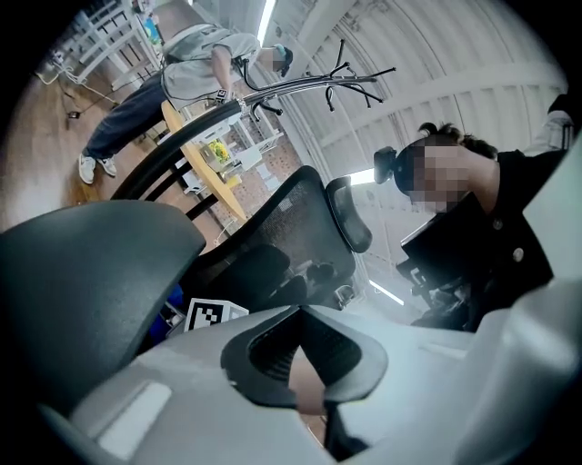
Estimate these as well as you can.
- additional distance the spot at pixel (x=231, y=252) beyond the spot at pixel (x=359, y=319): 0.244 meters
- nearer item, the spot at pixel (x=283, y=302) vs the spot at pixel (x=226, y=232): the spot at pixel (x=283, y=302)
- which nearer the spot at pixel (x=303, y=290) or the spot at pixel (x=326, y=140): the spot at pixel (x=303, y=290)
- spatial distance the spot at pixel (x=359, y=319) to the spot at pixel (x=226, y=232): 2.663 meters
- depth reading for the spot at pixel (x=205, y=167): 0.547 meters
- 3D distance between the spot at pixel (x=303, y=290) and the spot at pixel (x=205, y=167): 0.693 meters
